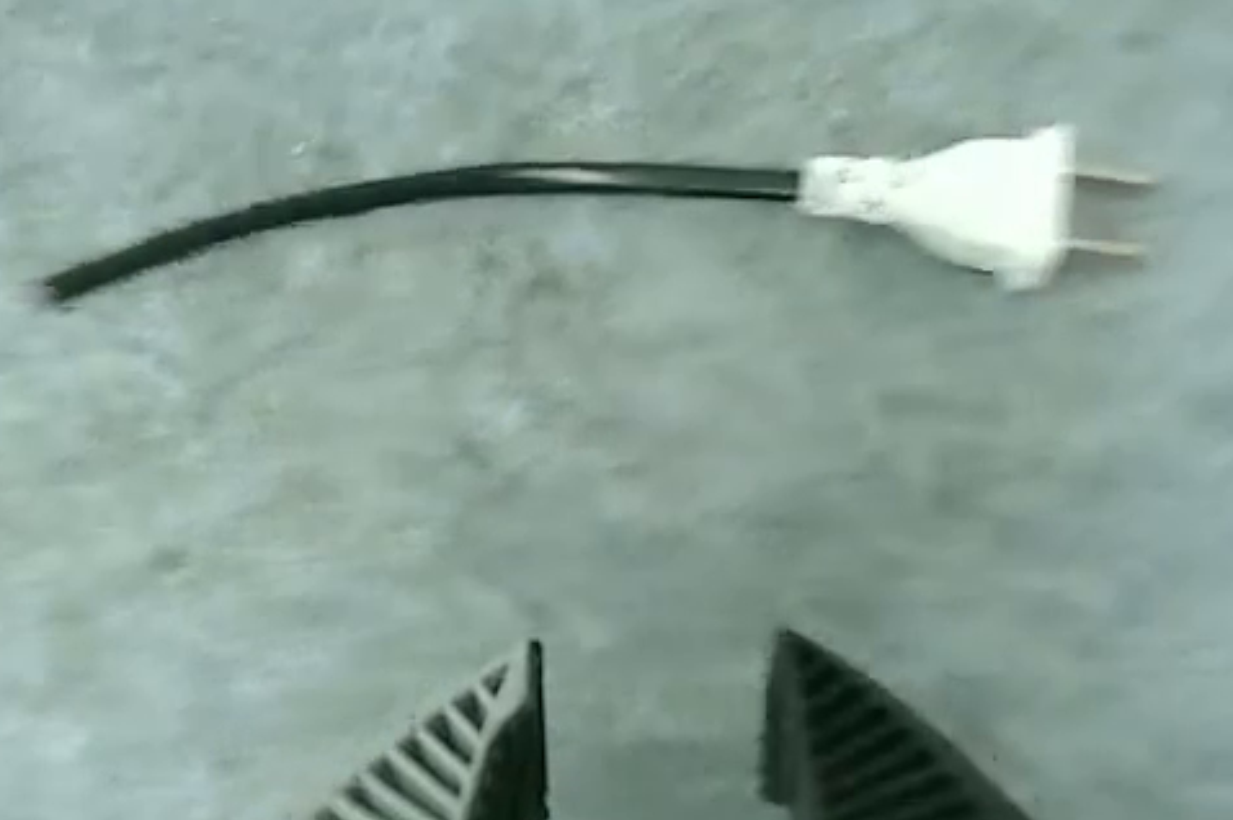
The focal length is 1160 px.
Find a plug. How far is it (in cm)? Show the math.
Location: (986, 202)
Edges: (967, 140), (985, 273)
Apparent size = √((985 - 967)² + (273 - 140)²) = 134 px
True size ≈ 2.1 cm
Distance = focal length · true size / apparent size = 1160 · 2.1 / 134 = 18.2 cm
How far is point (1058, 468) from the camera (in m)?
0.18
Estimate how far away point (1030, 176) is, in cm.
17.8
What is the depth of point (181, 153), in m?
0.20
